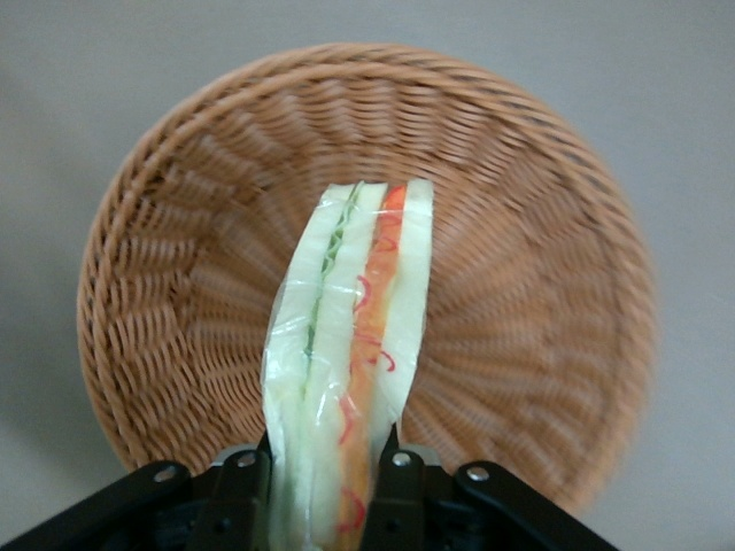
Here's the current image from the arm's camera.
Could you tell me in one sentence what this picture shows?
A black gripper holds a wrapped sandwich with green and orange fillings over a round wicker basket on a plain grey surface.
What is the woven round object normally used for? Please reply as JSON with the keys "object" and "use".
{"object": "wicker basket", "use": "holding or carrying items such as food"}
Compute the norm of the vector from the round brown wicker basket at (x=527, y=309) to the sandwich at (x=351, y=343). [centimeters] Number only.
15.3
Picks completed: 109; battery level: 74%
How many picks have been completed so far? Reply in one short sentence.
109 picks have been completed.
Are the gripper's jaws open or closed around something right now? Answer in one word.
Closed
